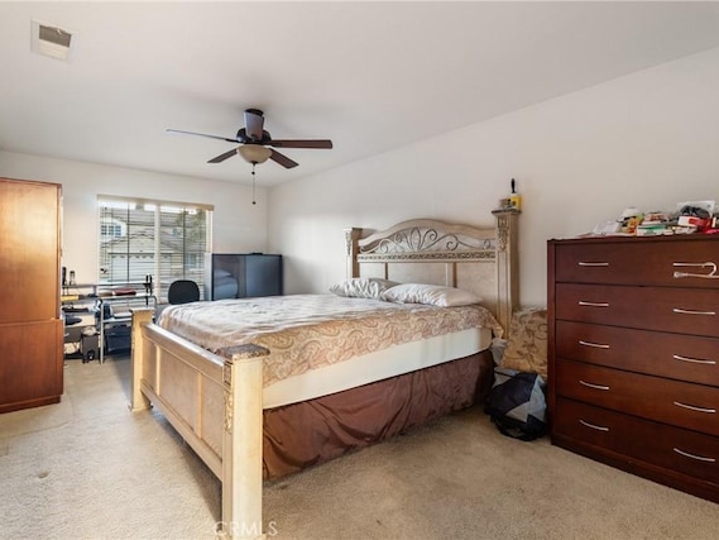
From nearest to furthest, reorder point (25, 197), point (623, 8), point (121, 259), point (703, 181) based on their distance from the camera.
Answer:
point (623, 8), point (703, 181), point (25, 197), point (121, 259)

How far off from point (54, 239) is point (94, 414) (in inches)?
60.1

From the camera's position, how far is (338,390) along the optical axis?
217cm

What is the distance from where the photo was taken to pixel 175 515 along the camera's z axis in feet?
5.72

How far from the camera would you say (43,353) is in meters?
3.05

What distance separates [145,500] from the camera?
6.06 ft

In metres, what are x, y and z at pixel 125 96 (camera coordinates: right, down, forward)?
(-1.84, -1.36, 2.85)

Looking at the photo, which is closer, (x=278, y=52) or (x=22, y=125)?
(x=278, y=52)

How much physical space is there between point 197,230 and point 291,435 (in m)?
4.70

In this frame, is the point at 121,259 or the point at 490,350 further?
the point at 121,259

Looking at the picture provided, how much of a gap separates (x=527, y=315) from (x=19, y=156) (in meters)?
5.86

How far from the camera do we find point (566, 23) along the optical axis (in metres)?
2.11

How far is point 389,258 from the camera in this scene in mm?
4279

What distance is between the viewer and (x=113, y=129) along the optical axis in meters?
3.56

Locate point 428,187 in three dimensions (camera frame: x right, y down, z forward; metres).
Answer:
(0.73, -0.87, 4.01)

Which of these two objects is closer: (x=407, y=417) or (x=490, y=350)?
(x=407, y=417)

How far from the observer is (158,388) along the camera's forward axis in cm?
260

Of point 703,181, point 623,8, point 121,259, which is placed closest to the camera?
point 623,8

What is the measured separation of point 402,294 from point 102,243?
4238 millimetres

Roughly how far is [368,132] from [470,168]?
3.52 ft

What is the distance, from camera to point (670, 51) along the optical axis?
8.01 ft

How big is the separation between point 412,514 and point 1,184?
3.79 meters

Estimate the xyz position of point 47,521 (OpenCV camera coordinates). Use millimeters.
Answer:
(-1455, 1171, 1672)
